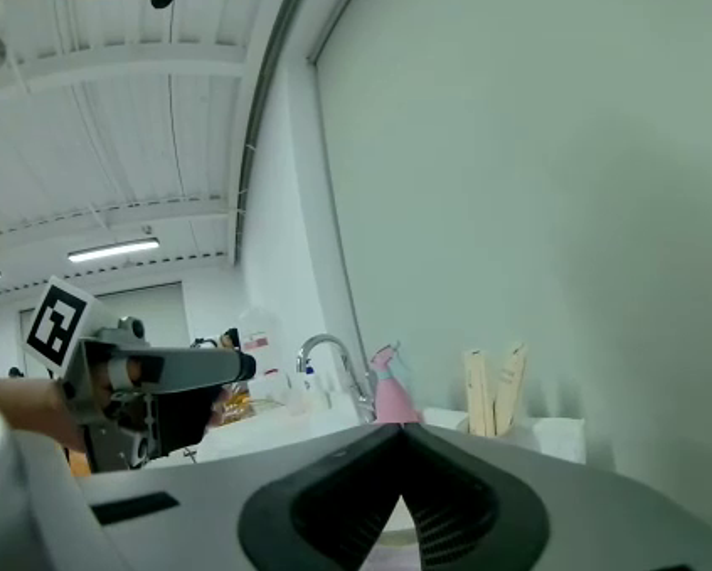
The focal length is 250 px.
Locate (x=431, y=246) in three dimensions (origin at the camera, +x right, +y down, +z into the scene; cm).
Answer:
(19.7, -10.4, 64.3)

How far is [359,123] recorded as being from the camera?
2.951 ft

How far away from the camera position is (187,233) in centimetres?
371.4

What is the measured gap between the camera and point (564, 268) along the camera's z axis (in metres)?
0.355

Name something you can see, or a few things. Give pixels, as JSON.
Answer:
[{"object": "soap", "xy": [382, 548]}]

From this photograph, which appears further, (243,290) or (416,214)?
(243,290)

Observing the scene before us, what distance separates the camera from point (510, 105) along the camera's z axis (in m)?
0.400

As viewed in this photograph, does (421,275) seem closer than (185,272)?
Yes

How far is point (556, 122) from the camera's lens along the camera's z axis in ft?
1.077

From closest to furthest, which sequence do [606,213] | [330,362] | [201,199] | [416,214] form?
[606,213], [416,214], [330,362], [201,199]

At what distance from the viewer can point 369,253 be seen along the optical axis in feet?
3.002

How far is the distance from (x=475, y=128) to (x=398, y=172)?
286mm

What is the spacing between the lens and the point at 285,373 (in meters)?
1.918

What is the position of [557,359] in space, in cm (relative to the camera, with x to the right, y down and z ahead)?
(37.7, 14.2, 37.4)

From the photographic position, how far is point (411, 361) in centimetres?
76.0

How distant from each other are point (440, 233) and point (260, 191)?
1830mm

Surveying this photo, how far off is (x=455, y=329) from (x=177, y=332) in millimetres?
5198

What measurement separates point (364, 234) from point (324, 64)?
108.3 centimetres
